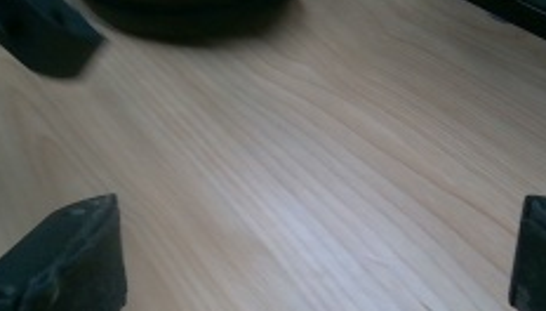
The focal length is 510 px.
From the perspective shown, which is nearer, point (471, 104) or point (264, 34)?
point (471, 104)

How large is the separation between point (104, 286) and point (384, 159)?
0.163m

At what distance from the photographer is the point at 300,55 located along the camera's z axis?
27.8 cm

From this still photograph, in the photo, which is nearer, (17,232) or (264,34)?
(17,232)

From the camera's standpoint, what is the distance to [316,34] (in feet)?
0.941

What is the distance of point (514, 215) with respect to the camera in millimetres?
199

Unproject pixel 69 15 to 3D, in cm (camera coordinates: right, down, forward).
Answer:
(-4.9, -3.3, 12.6)

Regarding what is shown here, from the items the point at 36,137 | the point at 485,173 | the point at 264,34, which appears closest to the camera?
the point at 485,173

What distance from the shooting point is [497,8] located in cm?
27.4

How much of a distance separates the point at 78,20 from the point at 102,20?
21.2 cm

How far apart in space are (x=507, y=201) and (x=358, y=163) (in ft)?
0.204

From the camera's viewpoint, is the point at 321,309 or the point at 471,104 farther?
the point at 471,104

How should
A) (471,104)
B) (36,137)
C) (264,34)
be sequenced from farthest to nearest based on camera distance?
1. (264,34)
2. (36,137)
3. (471,104)

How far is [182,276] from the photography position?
0.663ft

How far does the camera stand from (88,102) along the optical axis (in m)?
0.278

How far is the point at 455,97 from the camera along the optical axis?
9.56 inches

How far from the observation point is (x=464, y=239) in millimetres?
195

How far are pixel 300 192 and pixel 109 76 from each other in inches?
5.39

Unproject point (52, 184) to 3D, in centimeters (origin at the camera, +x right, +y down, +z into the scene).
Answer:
(-10.5, 1.4, 24.4)

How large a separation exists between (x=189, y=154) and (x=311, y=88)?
7.0 cm

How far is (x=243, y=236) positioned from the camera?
0.689 feet

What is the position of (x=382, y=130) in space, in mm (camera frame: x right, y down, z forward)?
(50, -11, 236)

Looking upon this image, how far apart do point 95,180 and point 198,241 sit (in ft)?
0.215
